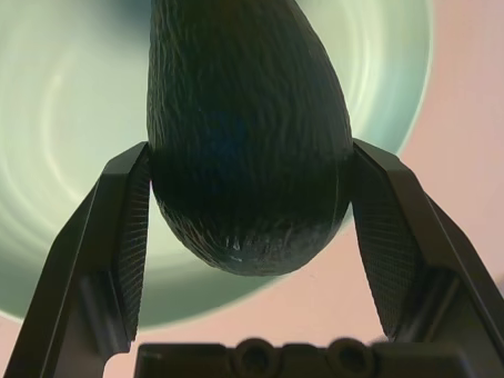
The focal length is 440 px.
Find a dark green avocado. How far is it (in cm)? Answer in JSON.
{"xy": [250, 139], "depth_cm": 9.7}
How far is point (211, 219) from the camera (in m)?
0.10
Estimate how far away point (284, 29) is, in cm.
9.8
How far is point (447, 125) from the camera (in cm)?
23.0
